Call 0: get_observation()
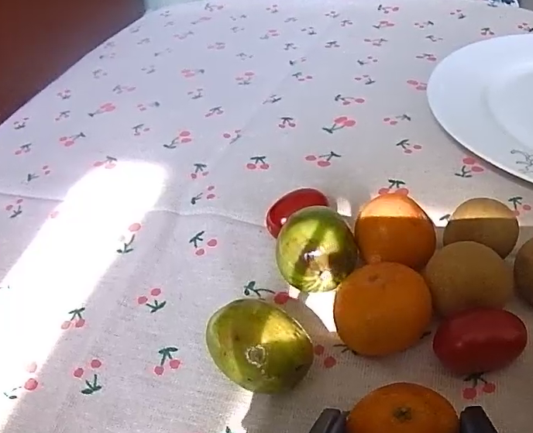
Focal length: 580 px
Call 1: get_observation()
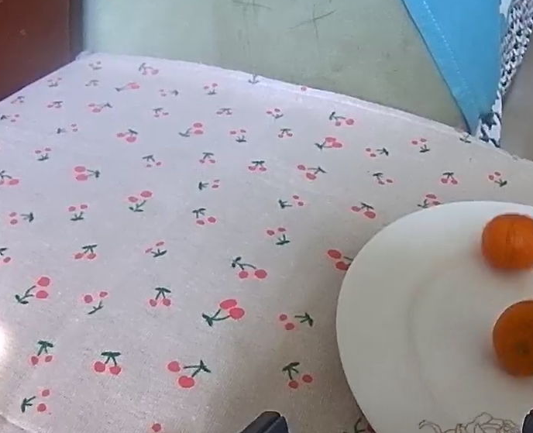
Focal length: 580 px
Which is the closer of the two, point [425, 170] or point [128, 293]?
point [128, 293]

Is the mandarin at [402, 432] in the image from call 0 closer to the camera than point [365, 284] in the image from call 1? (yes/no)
Yes

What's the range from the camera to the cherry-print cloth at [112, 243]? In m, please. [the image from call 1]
0.274

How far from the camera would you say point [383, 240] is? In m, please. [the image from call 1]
0.271

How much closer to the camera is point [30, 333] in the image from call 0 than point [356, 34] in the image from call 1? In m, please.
0.153

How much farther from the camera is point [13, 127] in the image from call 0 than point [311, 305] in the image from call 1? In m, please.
0.101

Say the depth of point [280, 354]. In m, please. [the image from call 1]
0.228

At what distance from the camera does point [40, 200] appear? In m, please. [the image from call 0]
0.288

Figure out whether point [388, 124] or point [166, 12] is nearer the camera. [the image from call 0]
point [388, 124]

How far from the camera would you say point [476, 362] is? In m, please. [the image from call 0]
0.169

